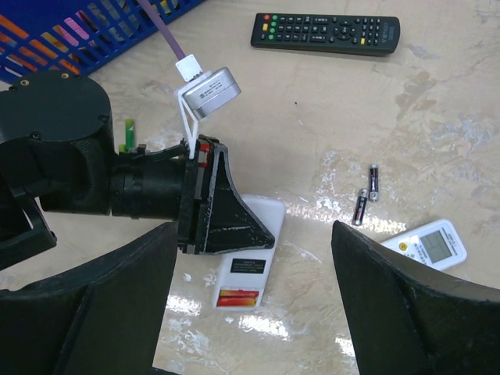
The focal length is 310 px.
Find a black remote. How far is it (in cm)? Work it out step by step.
Pixel: (367, 35)
Opposite edges: (253, 32), (399, 36)
Apparent size = √((399 - 253)² + (36 - 32)²) = 146 px
Physical size ≈ 18.3 cm
Depth = focal length × physical size / apparent size = 310 × 18.3 / 146 = 38.9 cm
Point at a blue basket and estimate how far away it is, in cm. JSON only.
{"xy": [75, 35], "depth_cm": 36.7}
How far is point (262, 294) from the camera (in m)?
0.356
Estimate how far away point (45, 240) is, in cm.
22.5
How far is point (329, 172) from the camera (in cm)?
37.5
